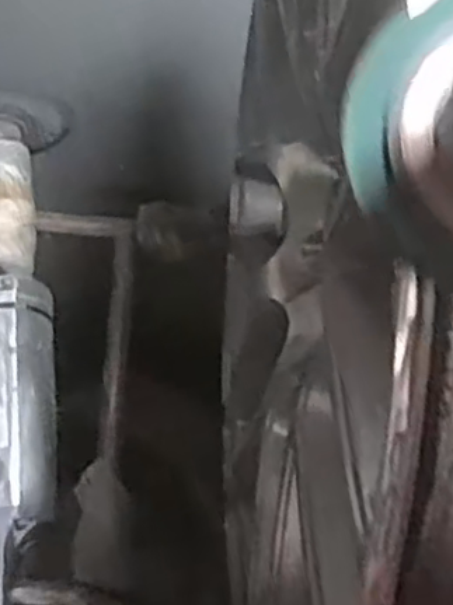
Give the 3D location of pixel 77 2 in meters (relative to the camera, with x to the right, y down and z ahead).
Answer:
(-0.139, -0.284, 0.763)

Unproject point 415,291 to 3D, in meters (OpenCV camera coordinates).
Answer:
(0.054, -0.004, 0.255)

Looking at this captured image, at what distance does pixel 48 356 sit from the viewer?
64.6 centimetres

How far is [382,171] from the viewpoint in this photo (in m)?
0.249

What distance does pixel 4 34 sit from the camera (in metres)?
0.776

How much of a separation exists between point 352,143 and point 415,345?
0.061 meters

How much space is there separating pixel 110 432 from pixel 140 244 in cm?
17.0

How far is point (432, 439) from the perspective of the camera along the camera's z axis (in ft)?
0.934

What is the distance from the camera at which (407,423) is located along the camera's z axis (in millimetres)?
264

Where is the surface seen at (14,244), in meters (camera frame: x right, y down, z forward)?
(-0.174, -0.047, 0.684)

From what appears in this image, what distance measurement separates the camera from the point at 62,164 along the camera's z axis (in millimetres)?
849

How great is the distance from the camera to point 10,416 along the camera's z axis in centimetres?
60.0

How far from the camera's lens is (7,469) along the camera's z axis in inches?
23.09

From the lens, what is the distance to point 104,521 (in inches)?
24.47
